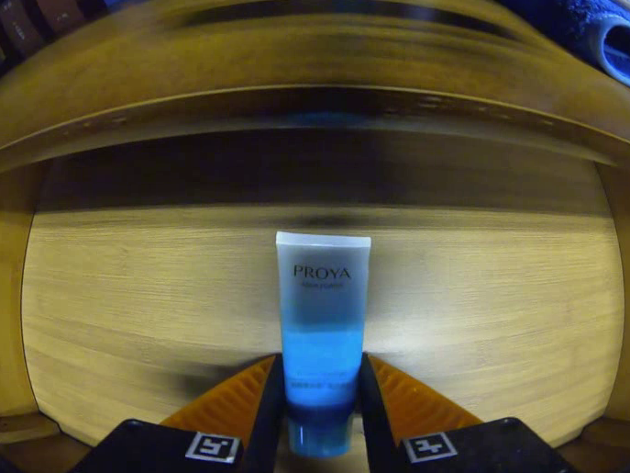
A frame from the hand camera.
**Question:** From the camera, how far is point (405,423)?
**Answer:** around 77 millimetres

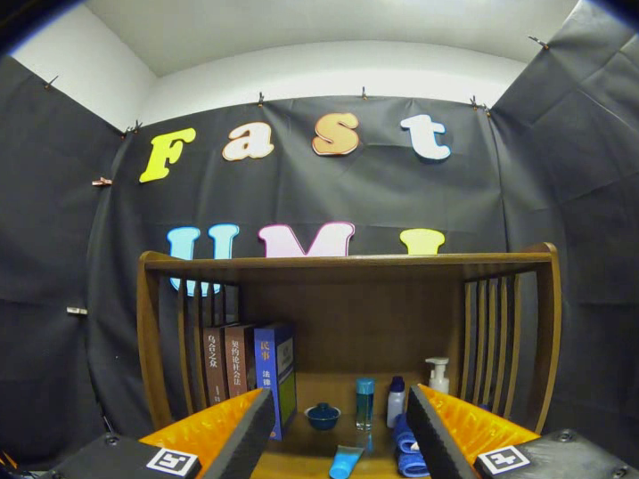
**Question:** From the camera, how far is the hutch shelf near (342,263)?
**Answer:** around 299 millimetres

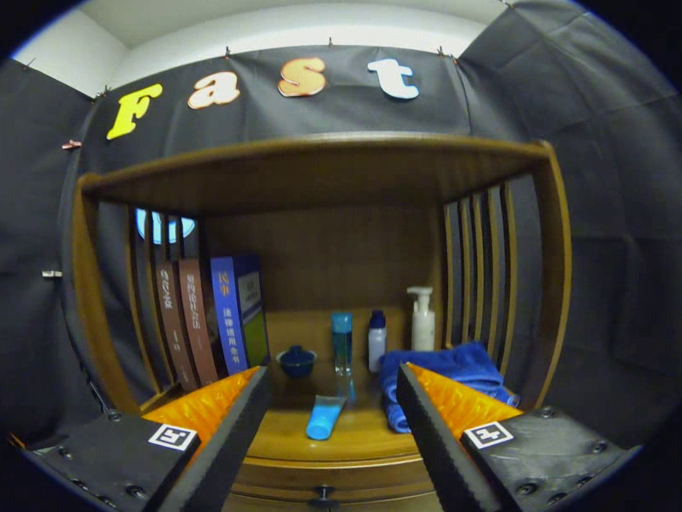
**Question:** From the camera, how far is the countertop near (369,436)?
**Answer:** around 300 millimetres

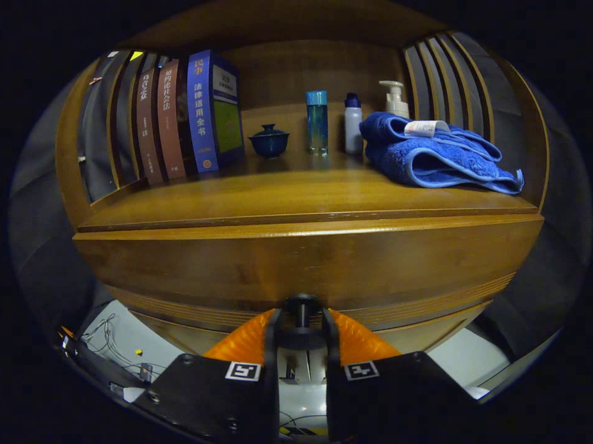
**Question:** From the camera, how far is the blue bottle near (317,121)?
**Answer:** around 329 millimetres

